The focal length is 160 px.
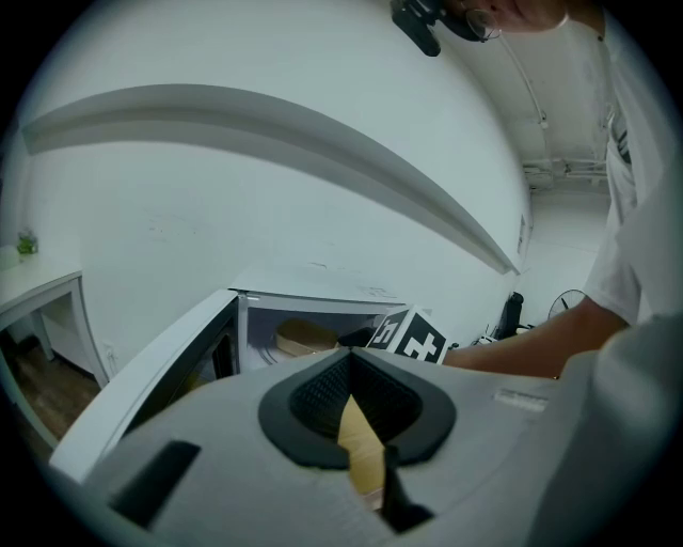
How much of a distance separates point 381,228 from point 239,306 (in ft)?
2.254

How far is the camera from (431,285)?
39.48 inches

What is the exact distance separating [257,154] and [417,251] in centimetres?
91.3

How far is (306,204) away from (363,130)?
1.149 ft

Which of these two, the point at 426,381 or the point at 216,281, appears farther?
the point at 216,281

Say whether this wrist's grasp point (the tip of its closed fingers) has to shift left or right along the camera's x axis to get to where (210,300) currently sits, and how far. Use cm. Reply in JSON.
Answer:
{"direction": "left", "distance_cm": 17.3}

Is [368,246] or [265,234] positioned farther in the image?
[368,246]

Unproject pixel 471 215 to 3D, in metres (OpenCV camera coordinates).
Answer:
(0.791, -0.358, 0.831)

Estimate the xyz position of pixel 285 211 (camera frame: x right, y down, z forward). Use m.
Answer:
(-0.229, -0.235, 0.573)

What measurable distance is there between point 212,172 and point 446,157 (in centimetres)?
107.1

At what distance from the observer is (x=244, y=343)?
0.807 feet

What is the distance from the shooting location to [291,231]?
0.598m

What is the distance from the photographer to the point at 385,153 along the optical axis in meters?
0.554

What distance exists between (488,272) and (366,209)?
1.654 m

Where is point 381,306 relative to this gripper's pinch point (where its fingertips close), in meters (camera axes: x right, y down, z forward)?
(0.070, 0.020, 0.230)

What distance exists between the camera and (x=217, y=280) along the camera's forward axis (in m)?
0.512

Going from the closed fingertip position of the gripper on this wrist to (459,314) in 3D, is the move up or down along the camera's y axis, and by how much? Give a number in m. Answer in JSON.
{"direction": "down", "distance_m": 0.344}

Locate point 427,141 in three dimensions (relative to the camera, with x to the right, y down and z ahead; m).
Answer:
(0.389, -0.620, 0.590)

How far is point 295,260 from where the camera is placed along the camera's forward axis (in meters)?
0.623

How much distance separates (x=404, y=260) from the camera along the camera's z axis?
855 mm

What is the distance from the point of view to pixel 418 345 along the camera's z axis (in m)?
0.144

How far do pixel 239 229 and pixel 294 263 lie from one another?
9.60 inches

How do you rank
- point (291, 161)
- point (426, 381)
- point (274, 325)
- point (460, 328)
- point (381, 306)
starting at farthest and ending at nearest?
point (460, 328) → point (291, 161) → point (274, 325) → point (381, 306) → point (426, 381)

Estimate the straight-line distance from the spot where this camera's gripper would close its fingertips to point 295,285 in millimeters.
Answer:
224

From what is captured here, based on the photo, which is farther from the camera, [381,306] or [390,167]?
[390,167]

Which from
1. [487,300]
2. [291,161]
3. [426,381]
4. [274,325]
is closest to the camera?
[426,381]

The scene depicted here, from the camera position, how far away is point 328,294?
304 mm
